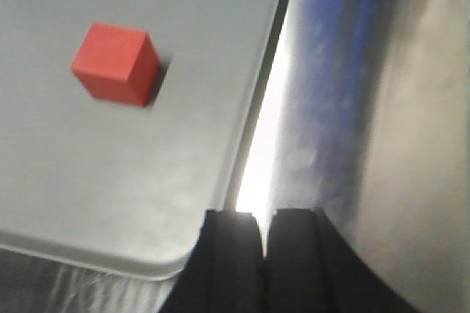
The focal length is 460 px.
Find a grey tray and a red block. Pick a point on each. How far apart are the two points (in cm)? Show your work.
Grey tray: pixel (83, 180), depth ≈ 27.8 cm
Red block: pixel (115, 63), depth ≈ 27.0 cm
Gap in the image plane ≈ 7.3 cm
Depth gap = 27.8 - 27.0 = 0.8 cm
Distance = sqrt(gap in the image plane^2 + depth gap^2) = sqrt(7.3^2 + 0.8^2) = 7.3 cm
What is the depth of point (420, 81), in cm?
30.9
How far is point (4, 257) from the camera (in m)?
0.264
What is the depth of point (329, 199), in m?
0.273
